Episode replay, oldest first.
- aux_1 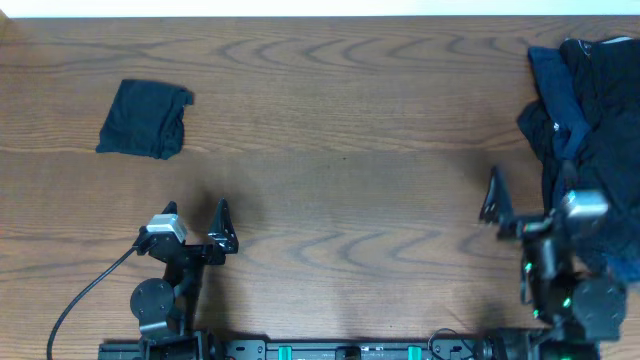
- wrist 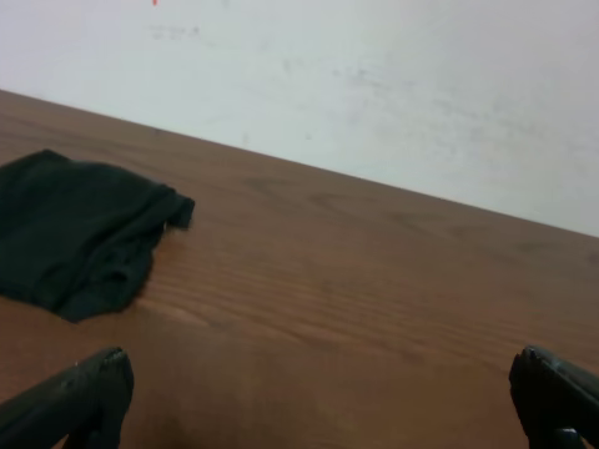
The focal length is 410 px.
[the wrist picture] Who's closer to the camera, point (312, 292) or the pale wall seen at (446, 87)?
Point (312, 292)

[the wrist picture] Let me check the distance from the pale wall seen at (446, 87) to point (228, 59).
Approx. 30.1 centimeters

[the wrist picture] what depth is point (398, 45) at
Approx. 53.0 centimeters

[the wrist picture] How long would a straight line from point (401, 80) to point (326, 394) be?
Approx. 43.4 centimeters

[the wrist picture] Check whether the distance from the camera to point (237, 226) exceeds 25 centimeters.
Yep

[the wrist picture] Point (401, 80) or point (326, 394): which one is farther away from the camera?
Point (401, 80)

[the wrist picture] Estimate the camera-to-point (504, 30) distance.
Approx. 51.6 centimeters

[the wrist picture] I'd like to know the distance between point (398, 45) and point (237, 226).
Approx. 32.4 centimeters

